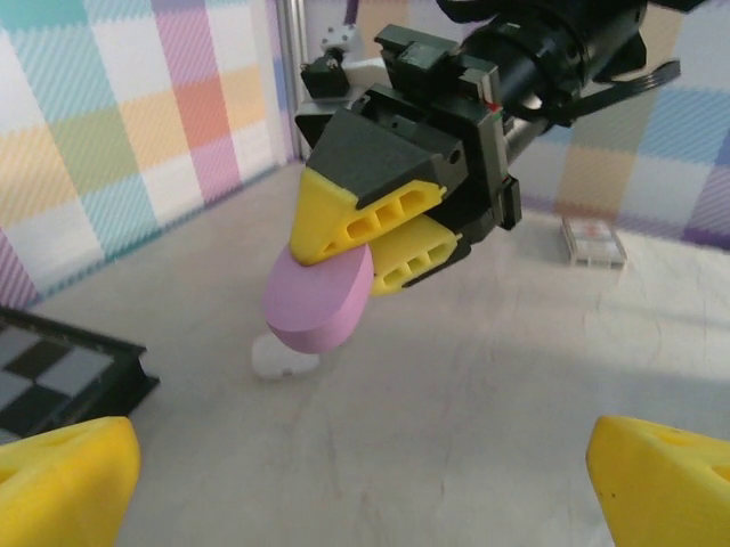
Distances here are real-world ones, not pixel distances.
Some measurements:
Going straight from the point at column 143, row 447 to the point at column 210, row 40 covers 56.1cm.
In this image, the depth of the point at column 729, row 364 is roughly 39.2cm.
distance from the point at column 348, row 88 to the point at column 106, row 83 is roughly 43.3cm
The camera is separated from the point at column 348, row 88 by 24.2cm.
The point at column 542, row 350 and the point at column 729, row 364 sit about 15.9cm from each other.
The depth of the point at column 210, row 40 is 64.2cm.
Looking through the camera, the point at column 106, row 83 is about 53.1cm away.
